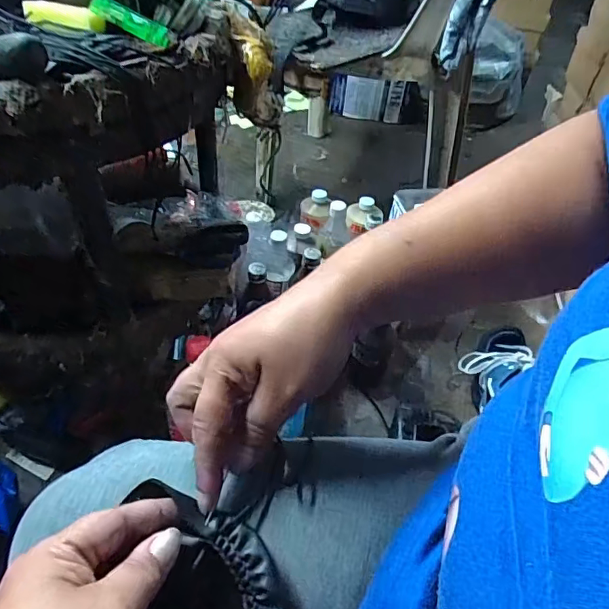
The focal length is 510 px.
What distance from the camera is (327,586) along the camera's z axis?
0.892 ft

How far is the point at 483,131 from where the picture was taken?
1.543 metres

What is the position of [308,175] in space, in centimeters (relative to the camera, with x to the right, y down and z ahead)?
(1.2, -34.0, 134.8)

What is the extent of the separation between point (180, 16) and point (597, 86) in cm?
86.8

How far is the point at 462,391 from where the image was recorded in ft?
2.960

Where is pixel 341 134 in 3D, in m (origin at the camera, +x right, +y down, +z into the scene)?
(0.105, -0.483, 1.454)

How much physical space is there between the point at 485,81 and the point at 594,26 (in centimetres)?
48.8

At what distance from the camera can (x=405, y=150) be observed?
1422 mm

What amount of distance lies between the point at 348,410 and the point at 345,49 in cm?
61.9

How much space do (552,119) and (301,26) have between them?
2.246ft

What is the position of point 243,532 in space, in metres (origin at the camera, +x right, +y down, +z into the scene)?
(-0.032, 0.121, 0.271)

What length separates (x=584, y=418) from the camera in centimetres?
14.5

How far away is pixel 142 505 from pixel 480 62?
155.9cm

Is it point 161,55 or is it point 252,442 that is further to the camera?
point 161,55

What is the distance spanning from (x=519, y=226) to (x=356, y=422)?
0.622 metres

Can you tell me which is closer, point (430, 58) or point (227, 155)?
point (430, 58)

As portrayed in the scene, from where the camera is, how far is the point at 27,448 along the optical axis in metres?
0.738

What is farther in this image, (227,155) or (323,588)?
(227,155)

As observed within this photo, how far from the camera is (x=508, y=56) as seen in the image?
148.9 centimetres

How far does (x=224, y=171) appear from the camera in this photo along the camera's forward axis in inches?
48.46

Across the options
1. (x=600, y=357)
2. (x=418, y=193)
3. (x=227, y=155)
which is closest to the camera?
(x=600, y=357)

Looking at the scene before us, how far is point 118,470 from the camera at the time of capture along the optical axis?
12.12 inches

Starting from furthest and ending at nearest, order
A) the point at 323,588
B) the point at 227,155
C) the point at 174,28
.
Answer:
1. the point at 227,155
2. the point at 174,28
3. the point at 323,588
